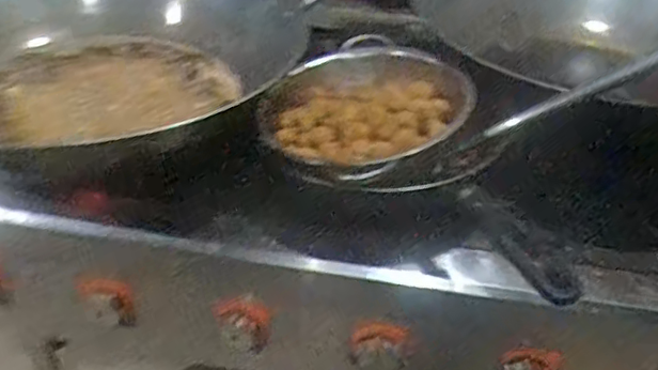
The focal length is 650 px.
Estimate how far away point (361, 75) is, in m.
0.775
